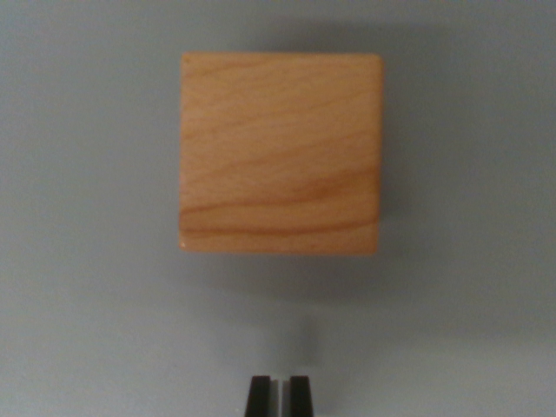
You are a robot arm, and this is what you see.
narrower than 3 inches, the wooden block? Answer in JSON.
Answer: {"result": true}
